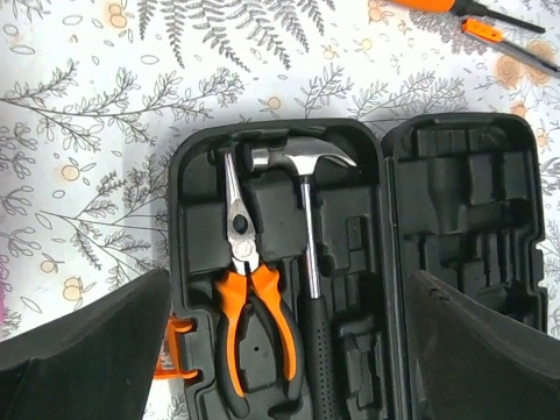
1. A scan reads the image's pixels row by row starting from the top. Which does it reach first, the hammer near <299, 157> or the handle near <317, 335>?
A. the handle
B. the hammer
B
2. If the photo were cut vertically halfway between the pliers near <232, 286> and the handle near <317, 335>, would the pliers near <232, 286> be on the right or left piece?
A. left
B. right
A
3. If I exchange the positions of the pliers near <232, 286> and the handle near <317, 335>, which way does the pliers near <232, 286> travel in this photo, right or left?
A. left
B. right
B
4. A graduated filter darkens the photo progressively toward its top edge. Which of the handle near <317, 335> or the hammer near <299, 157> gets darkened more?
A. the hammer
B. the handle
A
